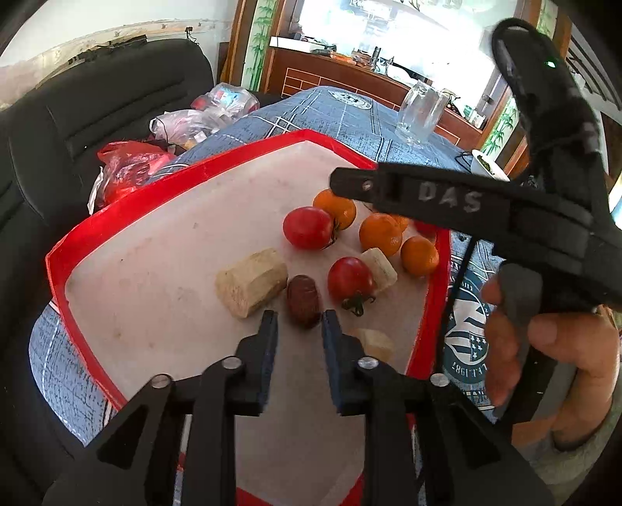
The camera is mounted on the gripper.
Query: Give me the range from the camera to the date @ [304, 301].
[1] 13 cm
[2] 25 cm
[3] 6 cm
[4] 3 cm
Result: [1]
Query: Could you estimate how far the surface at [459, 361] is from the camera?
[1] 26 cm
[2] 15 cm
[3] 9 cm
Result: [2]
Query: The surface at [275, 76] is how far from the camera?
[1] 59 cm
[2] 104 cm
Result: [2]
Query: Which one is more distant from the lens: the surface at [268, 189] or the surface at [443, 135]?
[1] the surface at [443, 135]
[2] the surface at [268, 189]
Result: [1]
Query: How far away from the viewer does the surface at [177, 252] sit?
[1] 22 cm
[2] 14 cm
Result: [2]
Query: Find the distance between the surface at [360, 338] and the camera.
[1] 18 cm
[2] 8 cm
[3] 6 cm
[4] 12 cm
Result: [4]
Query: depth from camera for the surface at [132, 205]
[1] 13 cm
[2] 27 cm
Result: [1]
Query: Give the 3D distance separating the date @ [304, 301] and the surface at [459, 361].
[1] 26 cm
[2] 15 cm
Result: [2]
